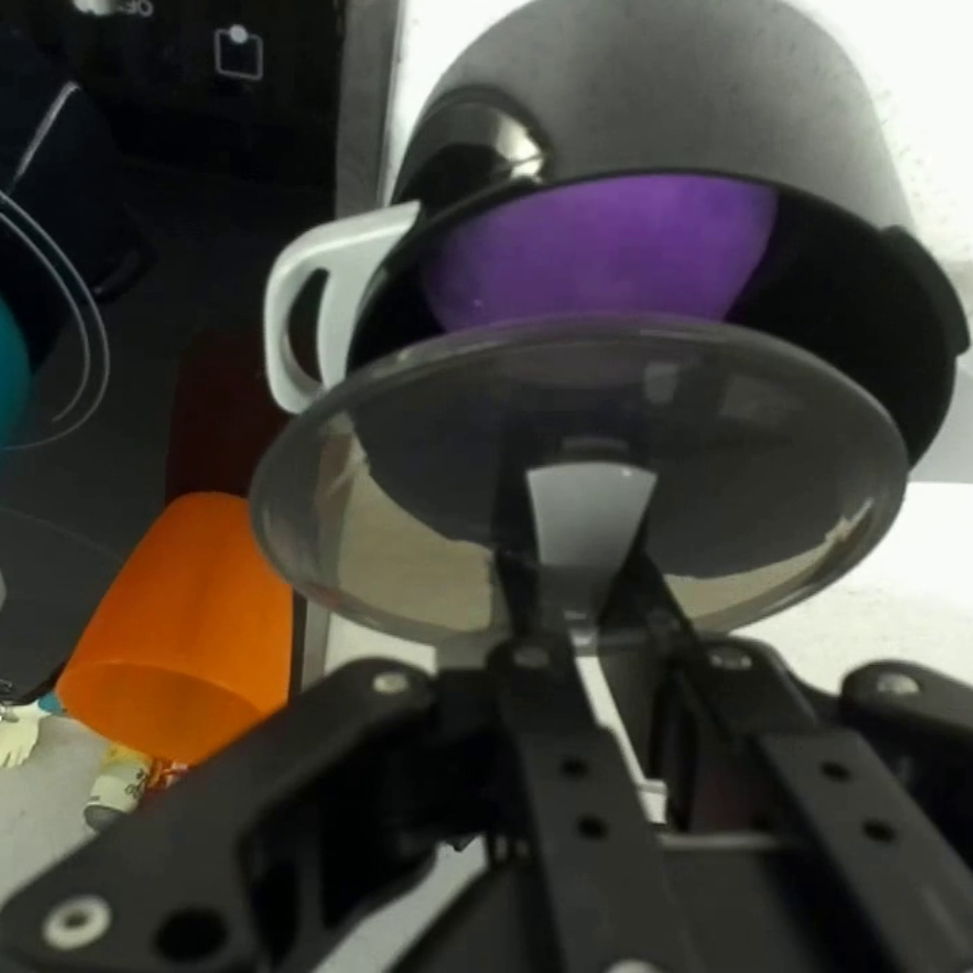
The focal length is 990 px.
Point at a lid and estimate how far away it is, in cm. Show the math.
Pixel: (396, 497)
Edge pixels: (251, 499), (904, 456)
Apparent span = sqrt((904 - 251)^2 + (499 - 456)^2) = 654 px
Real span: about 10.3 cm
Depth = focal length * real span / apparent span = 990 * 10.3 / 654 = 15.6 cm
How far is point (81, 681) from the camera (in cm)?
33.5
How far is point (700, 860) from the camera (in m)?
0.09
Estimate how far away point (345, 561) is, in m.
0.18
